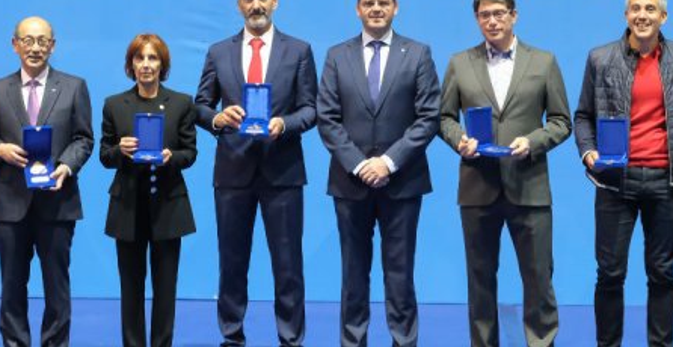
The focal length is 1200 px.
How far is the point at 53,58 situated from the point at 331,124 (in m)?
2.60

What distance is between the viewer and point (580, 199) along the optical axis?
6.90 meters

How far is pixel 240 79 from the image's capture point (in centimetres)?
505

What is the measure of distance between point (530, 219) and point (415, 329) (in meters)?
0.67

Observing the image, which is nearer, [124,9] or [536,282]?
[536,282]

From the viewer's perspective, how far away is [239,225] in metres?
5.10

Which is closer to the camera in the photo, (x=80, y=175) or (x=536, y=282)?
(x=536, y=282)

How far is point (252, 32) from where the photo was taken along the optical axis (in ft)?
16.8

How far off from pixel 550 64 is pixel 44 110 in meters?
2.12

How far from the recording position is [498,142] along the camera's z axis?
194 inches

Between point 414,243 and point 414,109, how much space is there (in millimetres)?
571

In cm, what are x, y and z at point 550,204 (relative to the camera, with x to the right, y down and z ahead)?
(88, 13, 498)

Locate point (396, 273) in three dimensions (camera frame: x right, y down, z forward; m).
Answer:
(0.25, 0.42, 5.05)

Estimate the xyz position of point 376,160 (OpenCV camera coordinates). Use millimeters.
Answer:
(162, -52, 4872)

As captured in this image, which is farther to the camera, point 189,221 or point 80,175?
point 80,175

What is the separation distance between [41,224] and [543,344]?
217cm

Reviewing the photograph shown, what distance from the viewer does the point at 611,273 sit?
4.98m

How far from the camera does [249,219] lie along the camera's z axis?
202 inches

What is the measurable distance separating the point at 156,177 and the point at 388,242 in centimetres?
101

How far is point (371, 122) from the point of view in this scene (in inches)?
196

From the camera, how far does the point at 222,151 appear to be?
16.8 ft
